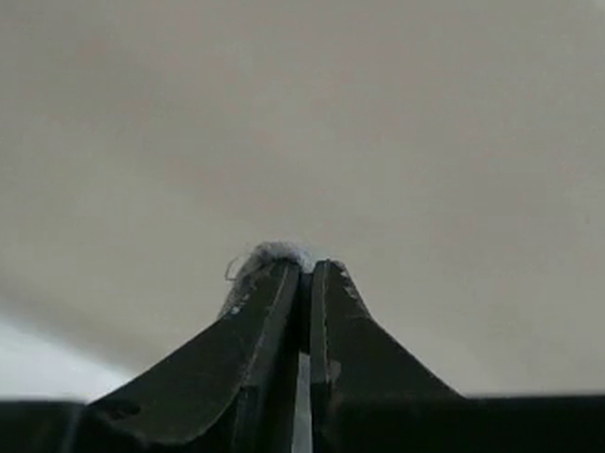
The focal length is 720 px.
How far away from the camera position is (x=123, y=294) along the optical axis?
2.171 feet

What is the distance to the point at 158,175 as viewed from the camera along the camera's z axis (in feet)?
1.88

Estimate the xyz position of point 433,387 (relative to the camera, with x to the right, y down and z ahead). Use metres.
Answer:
(0.015, 0.018, 0.080)

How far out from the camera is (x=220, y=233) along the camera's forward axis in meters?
0.62

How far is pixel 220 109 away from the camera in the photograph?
53.5 cm

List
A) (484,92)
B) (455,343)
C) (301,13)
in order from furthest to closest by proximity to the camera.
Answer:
(455,343) → (484,92) → (301,13)

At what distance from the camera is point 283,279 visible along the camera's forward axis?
12.6 cm

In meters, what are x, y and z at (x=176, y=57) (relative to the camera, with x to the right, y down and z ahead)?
(-0.089, -0.120, 0.506)

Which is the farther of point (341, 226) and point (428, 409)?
point (341, 226)

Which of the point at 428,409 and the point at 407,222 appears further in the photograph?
the point at 407,222

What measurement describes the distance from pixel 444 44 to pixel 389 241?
7.52 inches

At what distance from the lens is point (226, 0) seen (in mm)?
479

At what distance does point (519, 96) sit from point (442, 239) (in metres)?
0.15

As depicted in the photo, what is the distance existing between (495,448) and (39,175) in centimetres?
58.3

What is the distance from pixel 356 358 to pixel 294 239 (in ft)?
1.75

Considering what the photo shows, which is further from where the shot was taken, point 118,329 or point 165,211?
point 118,329

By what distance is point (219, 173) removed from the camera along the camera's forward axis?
575mm

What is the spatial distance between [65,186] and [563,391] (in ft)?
1.85

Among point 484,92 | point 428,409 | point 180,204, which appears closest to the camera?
point 428,409

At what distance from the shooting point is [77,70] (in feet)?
1.68

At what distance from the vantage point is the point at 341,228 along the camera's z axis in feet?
2.02

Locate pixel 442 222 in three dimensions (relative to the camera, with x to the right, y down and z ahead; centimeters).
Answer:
(12.1, -0.4, 61.5)

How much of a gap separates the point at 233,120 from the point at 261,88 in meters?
0.03
